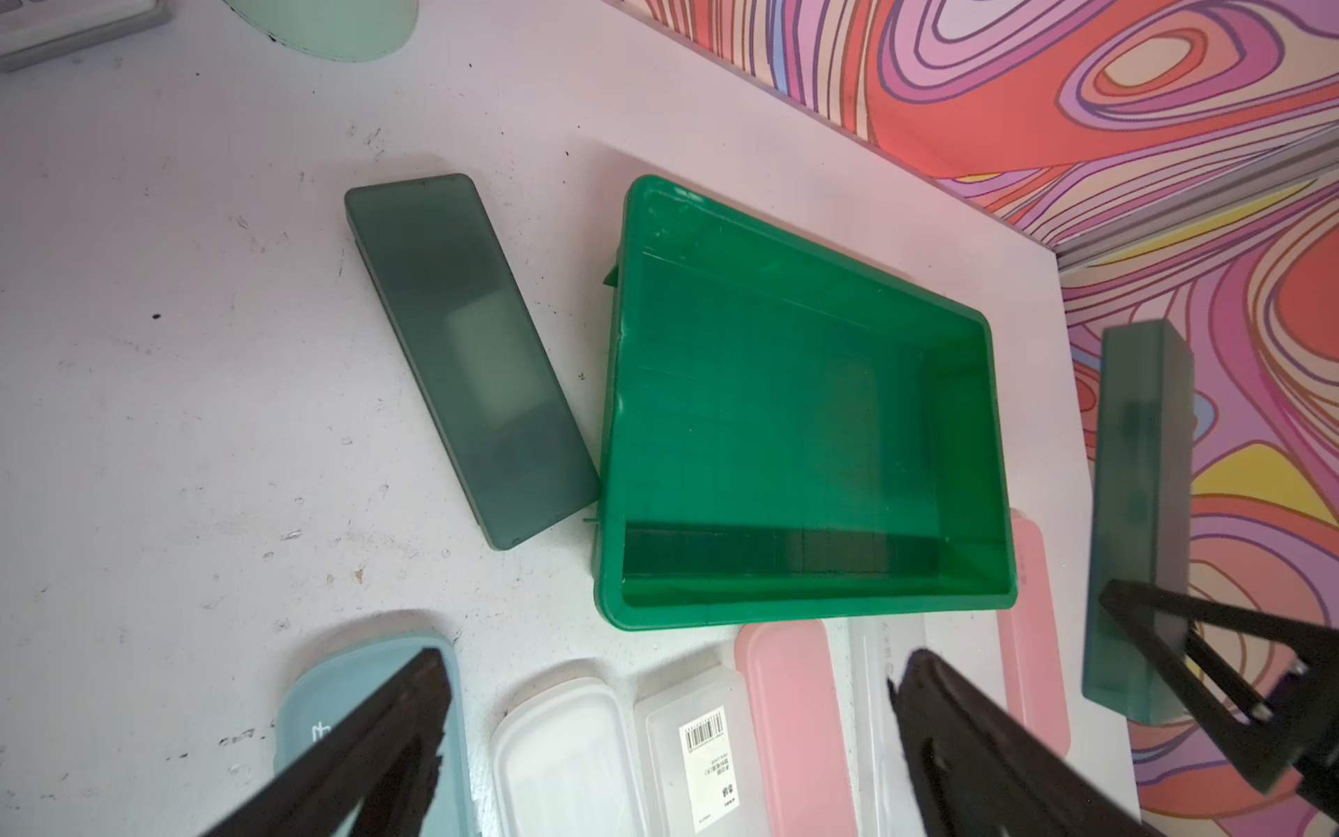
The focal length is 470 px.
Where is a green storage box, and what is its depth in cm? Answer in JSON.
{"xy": [806, 463], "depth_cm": 38.4}
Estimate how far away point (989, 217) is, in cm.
61.0
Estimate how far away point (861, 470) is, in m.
0.41
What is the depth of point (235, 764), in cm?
20.5
